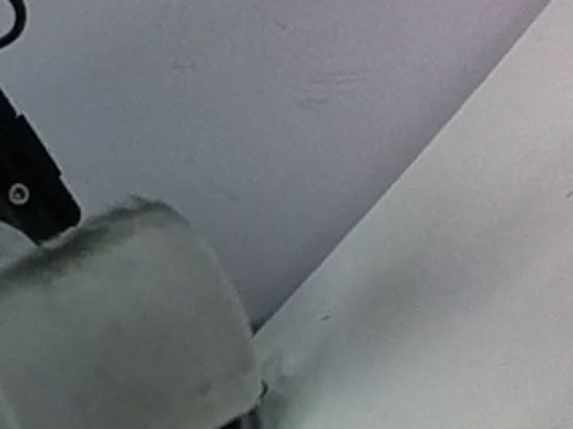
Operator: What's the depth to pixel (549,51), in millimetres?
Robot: The depth is 598 mm.
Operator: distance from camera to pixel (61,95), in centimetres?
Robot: Roughly 62.1 cm from the viewpoint.
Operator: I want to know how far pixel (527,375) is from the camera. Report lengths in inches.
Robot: The depth is 16.1 in.
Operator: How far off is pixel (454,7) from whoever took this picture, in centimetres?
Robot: Around 64.4 cm.
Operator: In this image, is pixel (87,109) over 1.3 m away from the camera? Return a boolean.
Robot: False
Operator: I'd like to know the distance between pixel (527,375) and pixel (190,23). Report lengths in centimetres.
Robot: About 41.3 cm.
